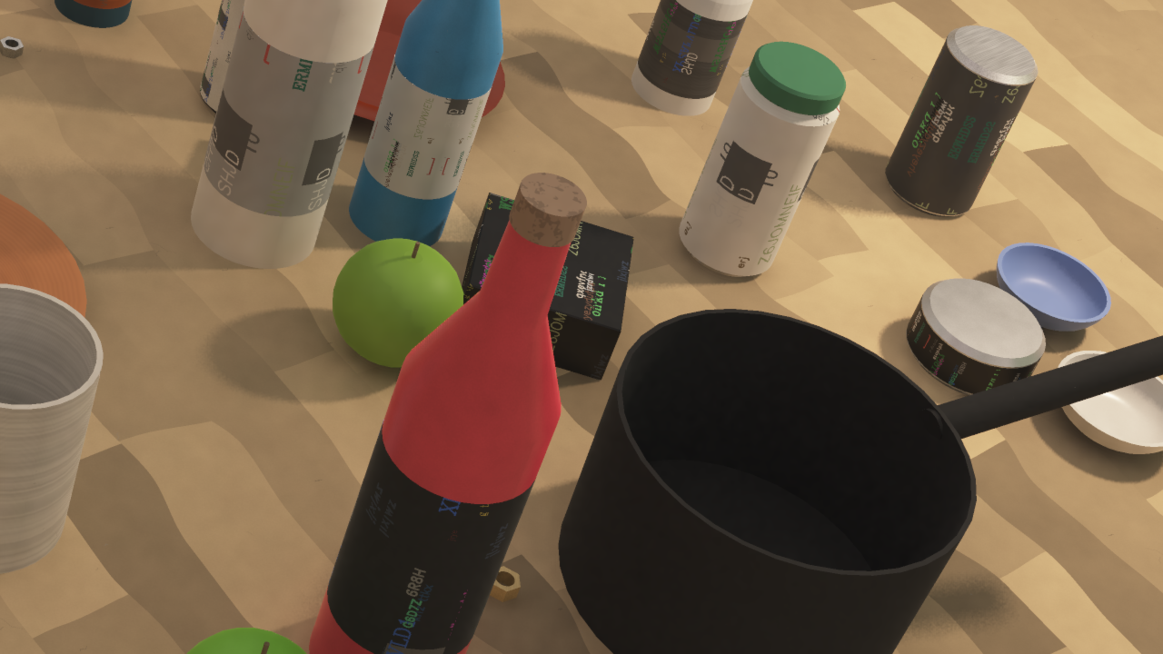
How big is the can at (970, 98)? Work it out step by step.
True size ≈ 13.4 cm
Edge pixels: (916, 208), (1003, 32)
Size in pixels = √((1003 - 916)² + (208 - 32)²) = 196 px
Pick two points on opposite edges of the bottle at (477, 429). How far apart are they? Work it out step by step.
True size ≈ 7.4 cm
Edge pixels: (391, 400), (545, 452)
Size in pixels = √((545 - 391)² + (452 - 400)²) = 163 px
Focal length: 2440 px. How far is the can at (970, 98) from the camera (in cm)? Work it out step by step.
Depth = focal length · true size / size in pixels = 2440 · 13.4 / 196 = 166.8 cm
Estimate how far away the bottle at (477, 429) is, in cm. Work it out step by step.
Depth = focal length · true size / size in pixels = 2440 · 7.4 / 163 = 110.8 cm
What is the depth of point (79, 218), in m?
1.42
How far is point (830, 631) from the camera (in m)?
1.23
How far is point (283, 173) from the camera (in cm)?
139.0
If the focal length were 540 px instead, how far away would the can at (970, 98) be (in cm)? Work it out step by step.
Depth = focal length · true size / size in pixels = 540 · 13.4 / 196 = 36.9 cm
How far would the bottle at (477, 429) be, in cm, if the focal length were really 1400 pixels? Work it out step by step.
Depth = focal length · true size / size in pixels = 1400 · 7.4 / 163 = 63.6 cm
